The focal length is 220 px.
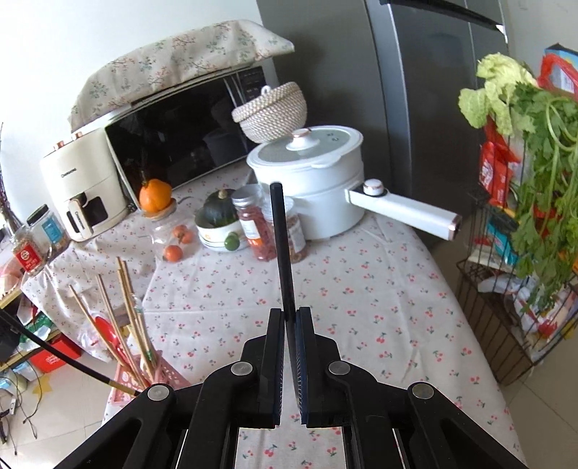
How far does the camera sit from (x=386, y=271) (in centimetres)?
44.6

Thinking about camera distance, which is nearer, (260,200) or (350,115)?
(260,200)

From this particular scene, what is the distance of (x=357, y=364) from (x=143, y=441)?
33.3cm

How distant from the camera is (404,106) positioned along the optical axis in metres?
0.52

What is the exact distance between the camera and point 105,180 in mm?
621

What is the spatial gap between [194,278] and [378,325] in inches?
15.15

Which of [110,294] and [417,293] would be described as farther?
[110,294]

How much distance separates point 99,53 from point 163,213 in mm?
720

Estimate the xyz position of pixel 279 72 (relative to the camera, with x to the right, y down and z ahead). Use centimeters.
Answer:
(-4.0, -65.3, 86.8)

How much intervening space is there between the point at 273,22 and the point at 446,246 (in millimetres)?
1029

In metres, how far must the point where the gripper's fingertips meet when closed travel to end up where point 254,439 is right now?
0.26

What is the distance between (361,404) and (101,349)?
2.918 ft

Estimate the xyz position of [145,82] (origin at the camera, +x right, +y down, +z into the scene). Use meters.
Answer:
(-0.346, -0.383, 0.481)

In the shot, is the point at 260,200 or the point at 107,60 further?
the point at 107,60

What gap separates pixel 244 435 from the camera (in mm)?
273

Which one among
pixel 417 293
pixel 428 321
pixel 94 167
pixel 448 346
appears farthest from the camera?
pixel 94 167

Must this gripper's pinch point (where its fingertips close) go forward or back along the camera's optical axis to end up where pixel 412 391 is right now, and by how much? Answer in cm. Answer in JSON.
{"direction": "back", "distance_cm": 6.7}

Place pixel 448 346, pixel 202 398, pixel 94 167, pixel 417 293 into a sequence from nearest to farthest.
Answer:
pixel 202 398, pixel 448 346, pixel 417 293, pixel 94 167

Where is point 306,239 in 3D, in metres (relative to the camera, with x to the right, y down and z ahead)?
(0.034, -0.007, 0.537)

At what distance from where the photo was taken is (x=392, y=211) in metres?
0.42

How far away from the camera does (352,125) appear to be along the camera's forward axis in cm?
71.4

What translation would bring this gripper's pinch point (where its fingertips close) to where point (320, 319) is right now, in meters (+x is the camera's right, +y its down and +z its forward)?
(0.047, 0.084, 0.274)

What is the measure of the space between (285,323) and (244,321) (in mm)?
340

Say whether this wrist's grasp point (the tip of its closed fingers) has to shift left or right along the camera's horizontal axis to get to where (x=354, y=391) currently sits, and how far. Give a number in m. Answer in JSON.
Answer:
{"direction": "right", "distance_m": 0.017}

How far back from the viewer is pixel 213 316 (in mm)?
455

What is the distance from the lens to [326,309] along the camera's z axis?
16.43 inches

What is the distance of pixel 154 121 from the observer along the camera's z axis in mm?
558
